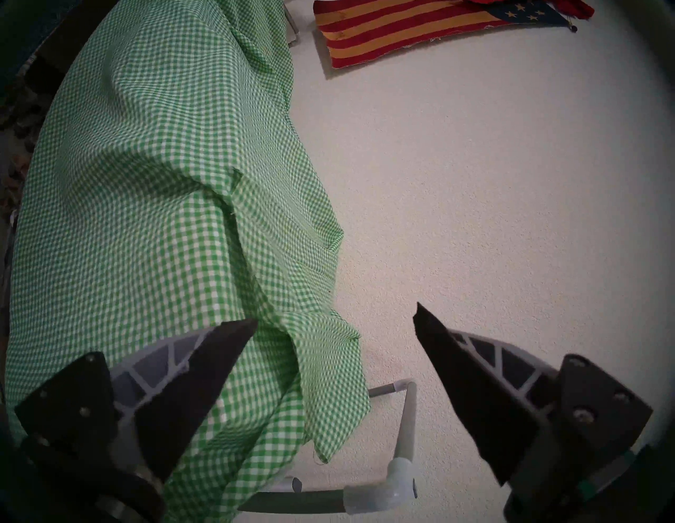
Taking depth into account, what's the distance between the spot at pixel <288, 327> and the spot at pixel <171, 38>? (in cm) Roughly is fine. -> 30
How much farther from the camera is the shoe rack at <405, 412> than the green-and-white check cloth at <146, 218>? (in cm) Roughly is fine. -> 5
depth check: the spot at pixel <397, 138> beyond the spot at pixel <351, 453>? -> yes
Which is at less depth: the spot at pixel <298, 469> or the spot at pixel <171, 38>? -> spot at pixel <171, 38>
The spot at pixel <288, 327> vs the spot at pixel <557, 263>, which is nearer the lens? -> spot at pixel <288, 327>
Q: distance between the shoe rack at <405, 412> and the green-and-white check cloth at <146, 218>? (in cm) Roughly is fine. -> 27
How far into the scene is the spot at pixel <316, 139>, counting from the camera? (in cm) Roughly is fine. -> 57
